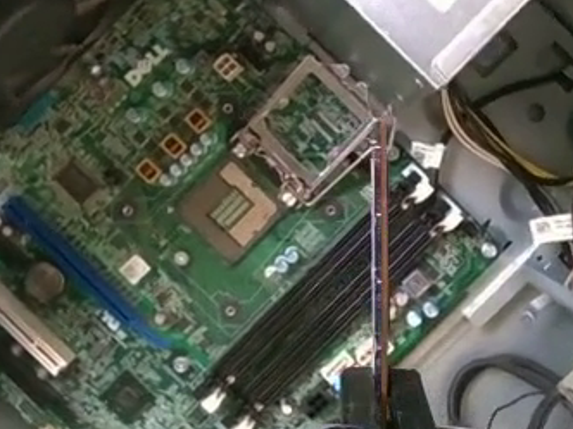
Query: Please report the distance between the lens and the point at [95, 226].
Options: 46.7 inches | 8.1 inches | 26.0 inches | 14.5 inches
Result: 14.5 inches
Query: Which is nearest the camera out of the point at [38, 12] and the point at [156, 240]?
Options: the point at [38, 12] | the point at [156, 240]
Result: the point at [38, 12]
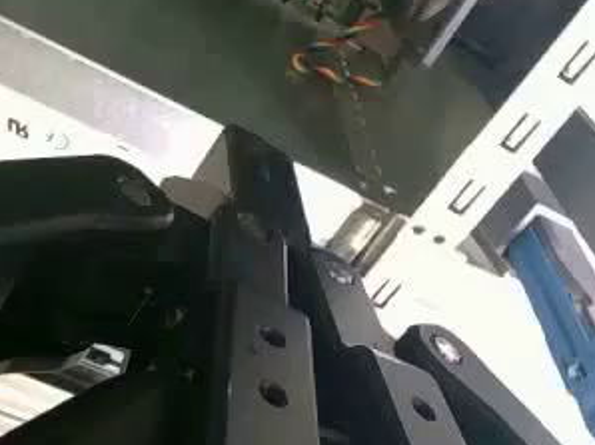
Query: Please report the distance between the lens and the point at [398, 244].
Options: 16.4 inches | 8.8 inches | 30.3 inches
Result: 8.8 inches
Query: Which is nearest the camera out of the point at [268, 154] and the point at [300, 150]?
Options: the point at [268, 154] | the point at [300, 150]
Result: the point at [268, 154]
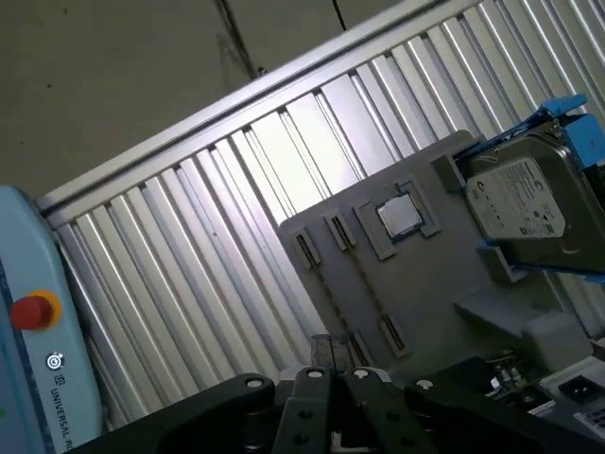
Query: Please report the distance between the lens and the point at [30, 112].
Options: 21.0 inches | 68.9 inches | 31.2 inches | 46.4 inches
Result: 46.4 inches
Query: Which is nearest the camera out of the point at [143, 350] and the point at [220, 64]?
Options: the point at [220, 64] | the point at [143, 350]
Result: the point at [143, 350]
